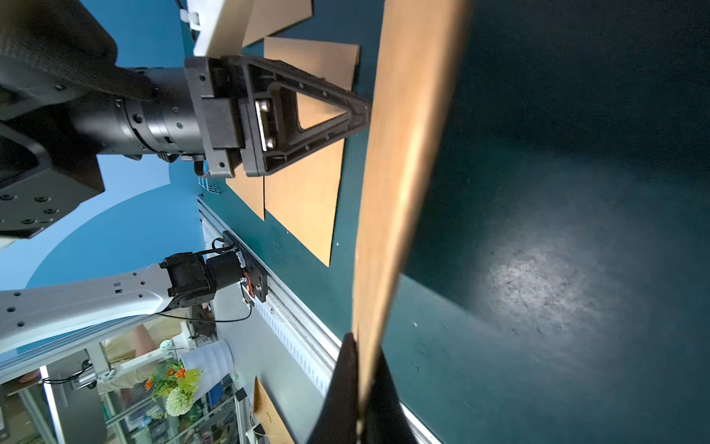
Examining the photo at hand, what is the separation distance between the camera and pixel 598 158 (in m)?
0.132

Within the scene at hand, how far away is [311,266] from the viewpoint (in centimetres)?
35.8

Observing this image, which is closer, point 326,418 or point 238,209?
point 326,418

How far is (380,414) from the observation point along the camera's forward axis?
6.4cm

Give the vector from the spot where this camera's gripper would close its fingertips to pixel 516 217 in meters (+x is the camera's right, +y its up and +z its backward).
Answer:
(0.105, 0.044, -0.069)

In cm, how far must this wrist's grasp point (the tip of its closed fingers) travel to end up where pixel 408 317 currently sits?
16.6

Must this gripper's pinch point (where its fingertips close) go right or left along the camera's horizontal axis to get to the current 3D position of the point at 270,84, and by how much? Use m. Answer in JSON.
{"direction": "left", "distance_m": 0.054}

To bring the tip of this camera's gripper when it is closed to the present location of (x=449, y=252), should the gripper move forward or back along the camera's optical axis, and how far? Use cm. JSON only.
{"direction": "forward", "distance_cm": 10.7}

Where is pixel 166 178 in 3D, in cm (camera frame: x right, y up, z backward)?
(-50.9, 7.3, -66.7)

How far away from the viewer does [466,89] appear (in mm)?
171

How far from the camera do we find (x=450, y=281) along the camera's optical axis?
0.206 meters

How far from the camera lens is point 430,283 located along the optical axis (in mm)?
220

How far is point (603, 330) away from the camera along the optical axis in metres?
0.144

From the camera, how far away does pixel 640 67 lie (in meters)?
0.117

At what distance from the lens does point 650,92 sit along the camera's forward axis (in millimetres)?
116

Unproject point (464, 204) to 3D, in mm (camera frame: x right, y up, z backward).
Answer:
(81, 2, -187)

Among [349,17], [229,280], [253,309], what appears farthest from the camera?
[253,309]

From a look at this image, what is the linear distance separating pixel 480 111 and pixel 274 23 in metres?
0.277

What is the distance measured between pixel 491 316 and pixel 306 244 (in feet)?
0.784

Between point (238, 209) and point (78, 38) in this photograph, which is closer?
point (78, 38)

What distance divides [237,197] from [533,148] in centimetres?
50.3

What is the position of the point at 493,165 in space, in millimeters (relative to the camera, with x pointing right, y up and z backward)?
(93, 26, -168)

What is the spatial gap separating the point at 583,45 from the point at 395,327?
24.8 cm

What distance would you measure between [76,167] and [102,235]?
619 millimetres

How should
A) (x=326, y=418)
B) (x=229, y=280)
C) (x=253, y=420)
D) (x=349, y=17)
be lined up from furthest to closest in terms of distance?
(x=253, y=420) → (x=229, y=280) → (x=349, y=17) → (x=326, y=418)

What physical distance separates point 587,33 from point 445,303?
0.612ft

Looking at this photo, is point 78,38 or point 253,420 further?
point 253,420
